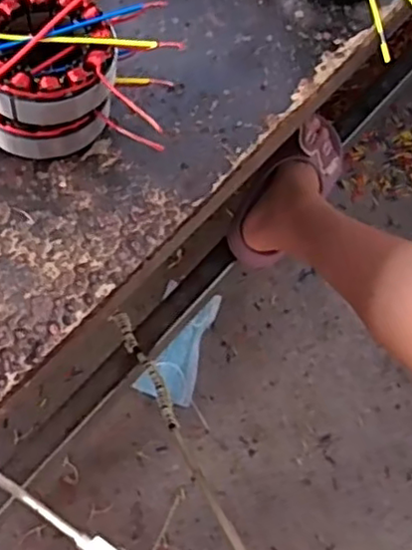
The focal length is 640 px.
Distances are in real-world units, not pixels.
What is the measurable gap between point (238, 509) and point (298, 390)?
0.179 meters

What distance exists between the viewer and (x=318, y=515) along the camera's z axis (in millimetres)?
898

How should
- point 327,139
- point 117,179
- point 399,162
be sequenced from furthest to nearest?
1. point 399,162
2. point 327,139
3. point 117,179

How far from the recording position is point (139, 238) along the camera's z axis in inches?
15.84

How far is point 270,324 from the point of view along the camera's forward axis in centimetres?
98.9

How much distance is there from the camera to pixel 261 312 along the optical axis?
995 mm

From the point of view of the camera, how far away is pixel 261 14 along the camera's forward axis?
19.13 inches

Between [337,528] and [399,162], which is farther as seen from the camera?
[399,162]

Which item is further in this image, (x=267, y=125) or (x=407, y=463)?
(x=407, y=463)

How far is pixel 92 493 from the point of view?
0.863 metres

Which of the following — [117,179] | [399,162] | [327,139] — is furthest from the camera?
[399,162]

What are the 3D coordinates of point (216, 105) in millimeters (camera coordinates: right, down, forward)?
(8, -122, 447)

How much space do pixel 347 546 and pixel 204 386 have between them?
0.871 ft

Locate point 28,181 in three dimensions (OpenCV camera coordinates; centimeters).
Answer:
(-11.7, -6.1, 40.6)

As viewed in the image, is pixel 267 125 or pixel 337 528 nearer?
pixel 267 125

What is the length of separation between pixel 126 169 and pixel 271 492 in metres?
0.619

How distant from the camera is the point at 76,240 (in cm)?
39.5

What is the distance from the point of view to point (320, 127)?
87.8 centimetres

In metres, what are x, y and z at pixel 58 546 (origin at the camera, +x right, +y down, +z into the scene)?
(-0.188, 0.336, 0.844)

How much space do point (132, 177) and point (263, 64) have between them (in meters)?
0.139

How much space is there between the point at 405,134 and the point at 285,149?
42.2cm

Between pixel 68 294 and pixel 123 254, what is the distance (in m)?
0.042

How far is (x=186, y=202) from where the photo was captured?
415mm
